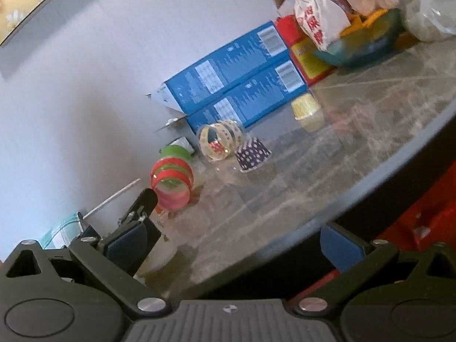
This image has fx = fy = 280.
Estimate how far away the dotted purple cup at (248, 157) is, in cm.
36.5
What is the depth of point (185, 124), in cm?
81.2
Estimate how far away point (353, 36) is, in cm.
46.6
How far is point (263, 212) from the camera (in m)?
0.24
